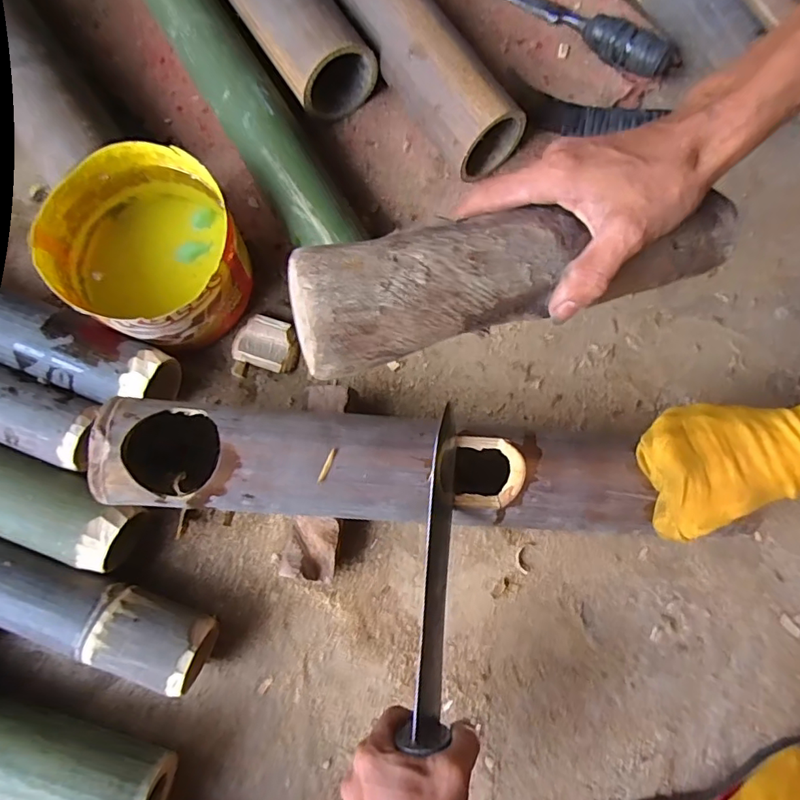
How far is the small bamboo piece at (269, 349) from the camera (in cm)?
49.9
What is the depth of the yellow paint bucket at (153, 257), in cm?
46.4
